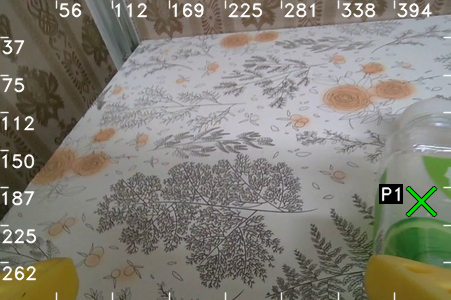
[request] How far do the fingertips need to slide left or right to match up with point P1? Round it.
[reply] Right: 9 cm
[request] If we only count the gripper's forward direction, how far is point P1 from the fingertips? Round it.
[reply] 4 cm
